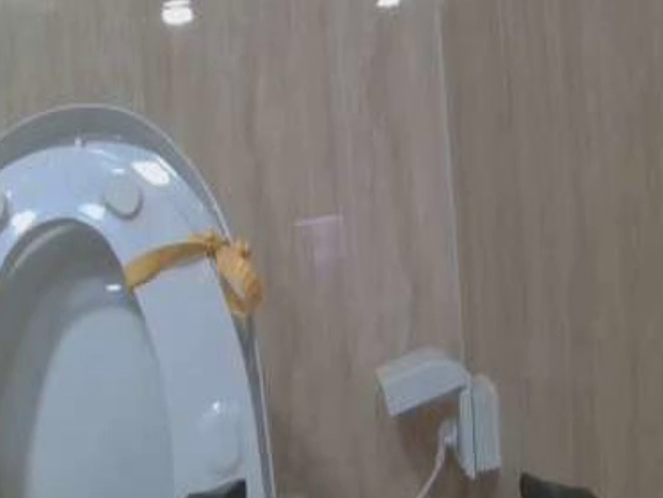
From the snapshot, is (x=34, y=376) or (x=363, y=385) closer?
(x=34, y=376)

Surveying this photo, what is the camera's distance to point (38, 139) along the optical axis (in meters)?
0.645

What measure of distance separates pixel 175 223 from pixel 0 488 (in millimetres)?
269

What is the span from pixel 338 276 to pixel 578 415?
15.70 inches

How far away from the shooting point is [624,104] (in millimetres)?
463

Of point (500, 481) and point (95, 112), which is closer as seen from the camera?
point (95, 112)

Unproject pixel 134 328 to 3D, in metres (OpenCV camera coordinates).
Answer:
(-0.206, 0.063, 0.610)

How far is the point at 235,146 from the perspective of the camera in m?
0.882

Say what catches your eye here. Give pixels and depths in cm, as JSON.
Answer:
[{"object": "lid", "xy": [57, 418], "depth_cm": 60.2}]

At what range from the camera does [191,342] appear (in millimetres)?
531

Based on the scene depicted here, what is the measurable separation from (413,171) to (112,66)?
46.1 cm

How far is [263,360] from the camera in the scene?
851 millimetres

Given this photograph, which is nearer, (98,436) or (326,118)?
(98,436)

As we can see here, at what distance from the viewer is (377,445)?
2.753 ft

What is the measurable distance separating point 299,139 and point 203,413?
45.0 cm

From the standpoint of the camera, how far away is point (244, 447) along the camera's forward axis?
19.07 inches

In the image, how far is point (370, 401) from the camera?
846 mm

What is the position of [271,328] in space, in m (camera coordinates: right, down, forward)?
(-0.088, 0.088, 0.851)
